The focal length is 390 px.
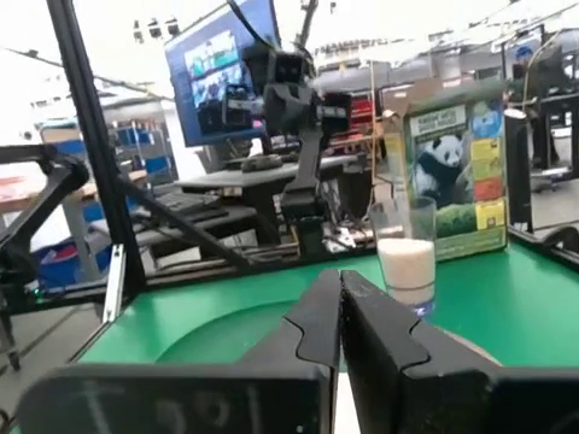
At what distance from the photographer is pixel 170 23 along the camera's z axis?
16.047 feet

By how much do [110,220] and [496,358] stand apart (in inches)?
26.90

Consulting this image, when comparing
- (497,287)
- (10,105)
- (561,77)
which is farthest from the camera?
(561,77)

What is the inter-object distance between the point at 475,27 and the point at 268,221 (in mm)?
4989

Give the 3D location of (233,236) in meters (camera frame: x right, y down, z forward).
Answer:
(-0.161, 0.058, 1.148)

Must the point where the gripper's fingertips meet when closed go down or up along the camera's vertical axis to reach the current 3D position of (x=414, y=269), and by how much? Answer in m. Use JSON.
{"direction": "down", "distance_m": 0.047}

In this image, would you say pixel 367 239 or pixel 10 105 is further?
pixel 10 105

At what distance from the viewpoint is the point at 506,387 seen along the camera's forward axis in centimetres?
3.4

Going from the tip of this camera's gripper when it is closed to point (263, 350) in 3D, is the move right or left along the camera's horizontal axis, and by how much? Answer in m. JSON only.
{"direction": "left", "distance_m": 0.019}

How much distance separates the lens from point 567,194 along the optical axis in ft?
12.877

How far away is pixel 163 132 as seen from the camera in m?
5.361

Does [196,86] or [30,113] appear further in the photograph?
[30,113]

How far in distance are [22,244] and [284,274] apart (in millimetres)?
531

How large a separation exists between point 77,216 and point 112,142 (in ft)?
6.418

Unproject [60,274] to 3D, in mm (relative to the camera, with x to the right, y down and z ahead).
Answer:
(-1344, 338, 2346)

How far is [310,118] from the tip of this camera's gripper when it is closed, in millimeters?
469

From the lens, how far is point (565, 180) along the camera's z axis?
169.00 inches

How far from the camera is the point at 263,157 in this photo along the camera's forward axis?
144.6 cm

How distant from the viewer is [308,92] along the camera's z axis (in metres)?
0.556

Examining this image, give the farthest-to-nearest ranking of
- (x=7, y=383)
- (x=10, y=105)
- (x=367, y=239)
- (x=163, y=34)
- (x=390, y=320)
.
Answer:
(x=163, y=34) > (x=10, y=105) > (x=7, y=383) > (x=367, y=239) > (x=390, y=320)

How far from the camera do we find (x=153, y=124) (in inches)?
210.03

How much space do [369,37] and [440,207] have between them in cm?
486.6

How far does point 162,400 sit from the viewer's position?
3.5 centimetres

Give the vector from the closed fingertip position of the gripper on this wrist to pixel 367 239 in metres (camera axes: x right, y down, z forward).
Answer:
(0.149, 0.028, 0.709)

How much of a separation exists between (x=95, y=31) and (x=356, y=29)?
10.514 ft

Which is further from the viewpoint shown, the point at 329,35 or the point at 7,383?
the point at 329,35

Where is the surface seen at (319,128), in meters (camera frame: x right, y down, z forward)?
(0.045, -0.134, 0.594)
